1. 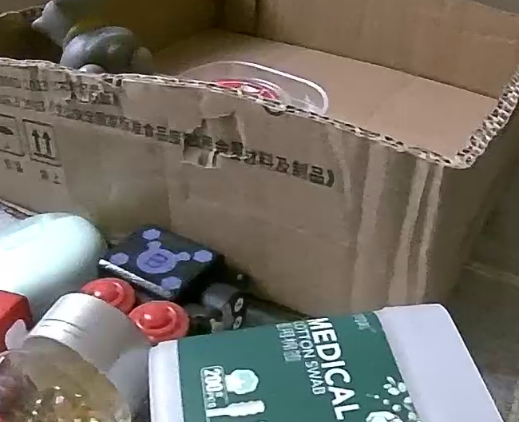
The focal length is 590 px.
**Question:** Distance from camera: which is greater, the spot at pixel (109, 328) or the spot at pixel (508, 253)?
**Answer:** The spot at pixel (508, 253)

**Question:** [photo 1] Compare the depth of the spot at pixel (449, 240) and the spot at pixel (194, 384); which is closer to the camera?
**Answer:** The spot at pixel (194, 384)

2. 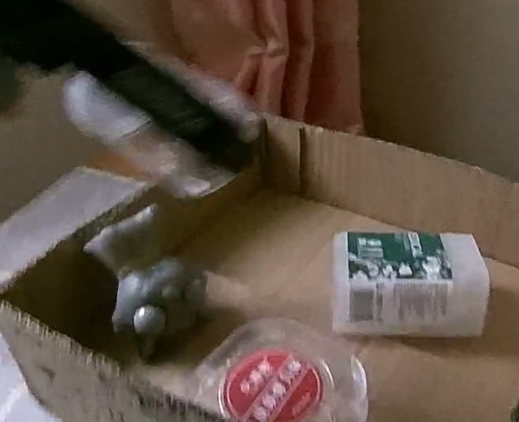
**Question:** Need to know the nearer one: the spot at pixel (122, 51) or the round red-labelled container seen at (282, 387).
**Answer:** The spot at pixel (122, 51)

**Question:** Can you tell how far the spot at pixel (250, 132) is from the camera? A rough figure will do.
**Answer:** 20 cm

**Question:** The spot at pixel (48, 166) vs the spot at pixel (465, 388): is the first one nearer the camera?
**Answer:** No

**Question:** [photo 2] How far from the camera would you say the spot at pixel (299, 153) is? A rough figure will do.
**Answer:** 43 cm

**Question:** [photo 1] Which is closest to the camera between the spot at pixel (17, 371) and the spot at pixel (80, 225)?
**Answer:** The spot at pixel (17, 371)

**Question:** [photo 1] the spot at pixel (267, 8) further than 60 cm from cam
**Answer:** No

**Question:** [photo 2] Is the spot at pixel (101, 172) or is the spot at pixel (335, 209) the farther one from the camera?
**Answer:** The spot at pixel (101, 172)

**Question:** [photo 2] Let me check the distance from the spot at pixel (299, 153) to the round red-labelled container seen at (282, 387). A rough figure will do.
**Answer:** 22 cm

